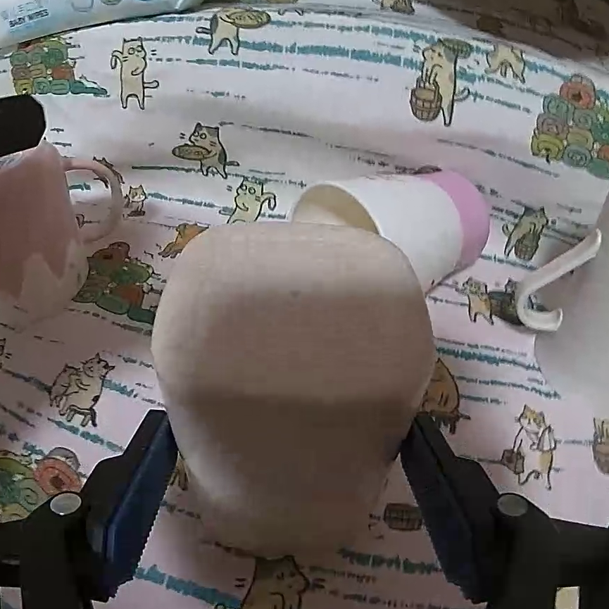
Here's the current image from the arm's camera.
### If I flick the pink mug sideways toward whichever left-or-right border of the image is closest, does it go right or left?
left

### After a quarter turn to the left, which edge would the pink mug be closer to, the bottom or top?
bottom

### If the photo were read like a map with north at the top, which of the pink mug or the beige cup would be further north?
the pink mug

### A laser rangefinder at the camera fires one pulse that strikes both the beige cup and the pink mug. Does the reflection off the beige cup come back earlier?
yes

### Starting at the camera, which would the arm touch after the longer straight move, the pink mug or the beige cup?
the pink mug

